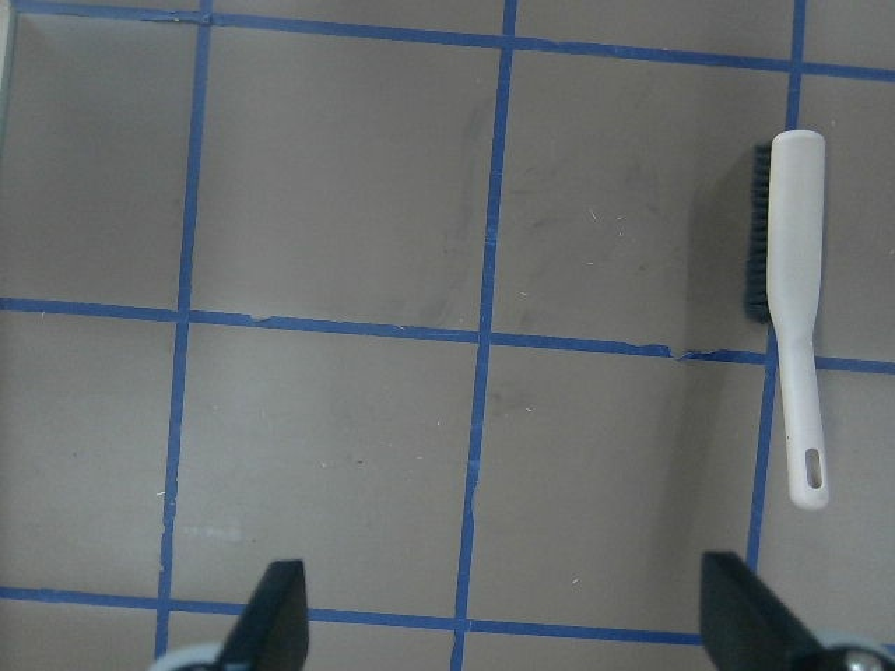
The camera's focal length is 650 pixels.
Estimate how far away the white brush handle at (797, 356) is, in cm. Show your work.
Real size ~ 27.1 cm
Opposite edges: (795, 130), (799, 506)
Size in the image = sqrt((799 - 795)**2 + (506 - 130)**2) = 376 px
Depth = focal length * real size / size in the image = 650 * 27.1 / 376 = 46.8 cm
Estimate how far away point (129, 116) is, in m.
0.513
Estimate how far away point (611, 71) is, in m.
0.518
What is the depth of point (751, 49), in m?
0.519
